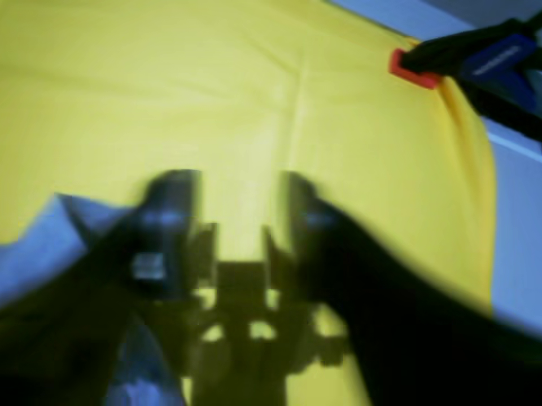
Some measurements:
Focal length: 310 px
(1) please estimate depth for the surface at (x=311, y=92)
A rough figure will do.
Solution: 314 mm
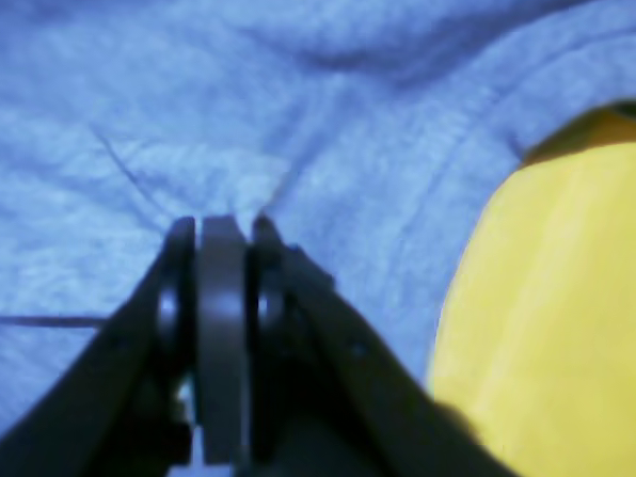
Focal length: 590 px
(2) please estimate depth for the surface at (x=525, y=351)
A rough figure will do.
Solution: 185 mm
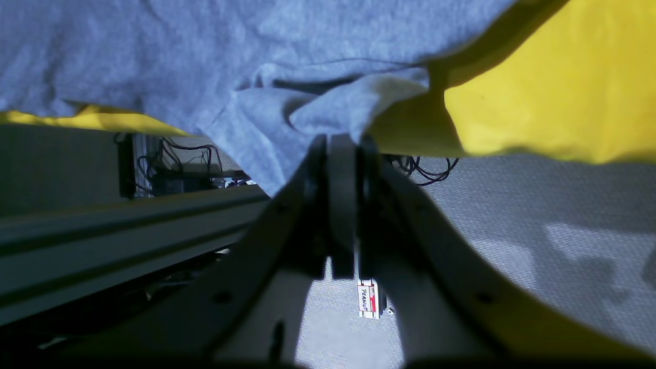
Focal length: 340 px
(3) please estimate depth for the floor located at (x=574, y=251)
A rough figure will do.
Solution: 773 mm
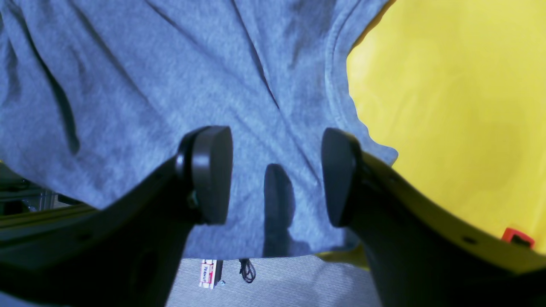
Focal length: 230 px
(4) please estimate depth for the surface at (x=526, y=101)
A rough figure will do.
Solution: 177 mm
